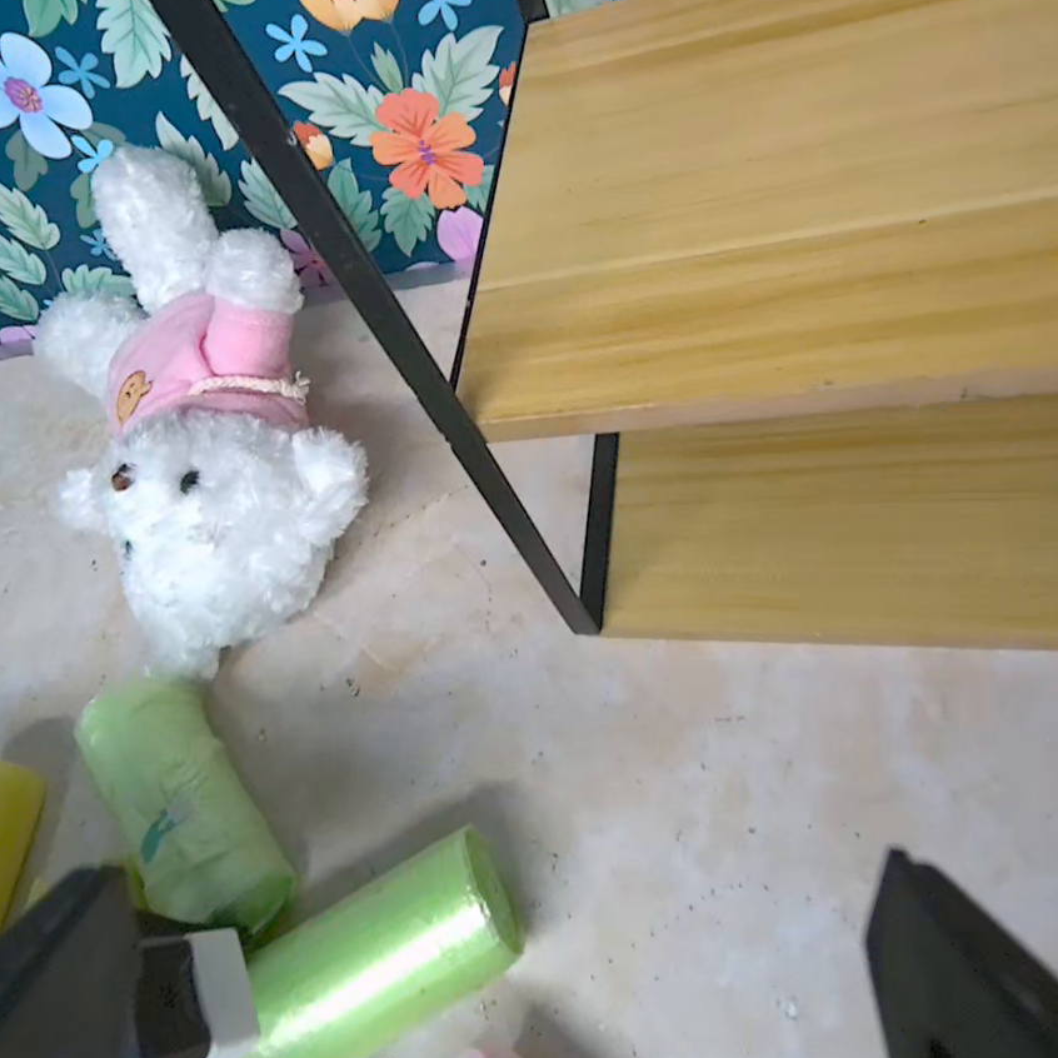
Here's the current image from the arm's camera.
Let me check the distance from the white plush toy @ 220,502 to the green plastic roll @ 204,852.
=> Approximately 0.145 m
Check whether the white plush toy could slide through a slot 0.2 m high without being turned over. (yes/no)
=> Yes
